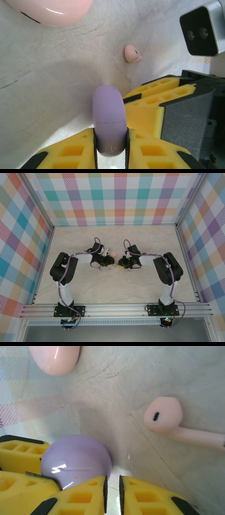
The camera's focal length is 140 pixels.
Seen from the camera, the pale pink plastic earbud at [163, 414] lies at a depth of 5 centimeters.
The side-to-side move that centers the gripper on the pale pink plastic earbud at [163, 414] is 2 centimeters to the right.
Relative to where the jaws point in the wrist view, the pale pink plastic earbud at [163, 414] is 5 centimeters up.
